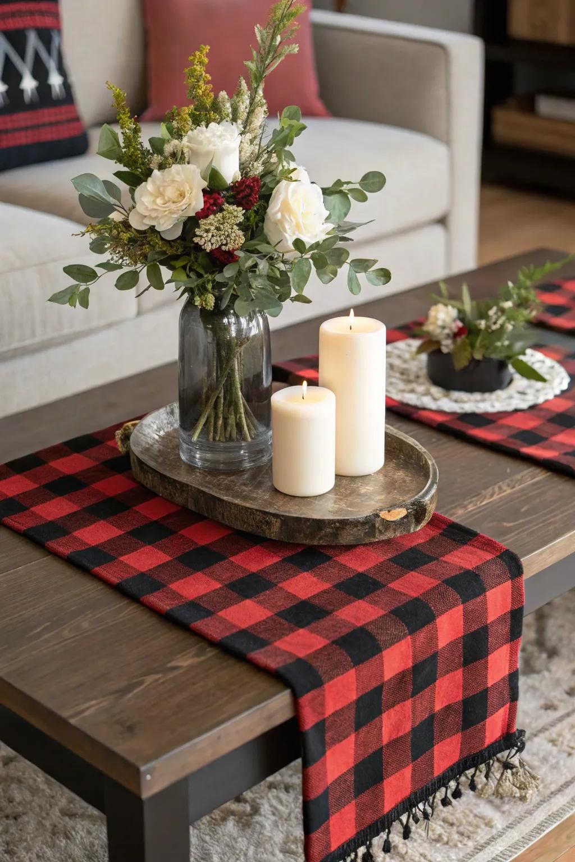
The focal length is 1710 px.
The black ceramic planter lies at roughly 2.3 metres from the camera.
Measured along its longest side, the larger of the black ceramic planter and the clear glass vase is the clear glass vase.
Measured along its longest side, the oval tray seen at <280, 510> is about 0.3 metres.
From the image, the width of the clear glass vase is estimated at 0.1 metres.
Given the oval tray seen at <280, 510> and the small floral arrangement seen at <488, 322>, the farther one from the lens is the small floral arrangement.
Seen from the camera, the clear glass vase lies at a depth of 2.0 metres.
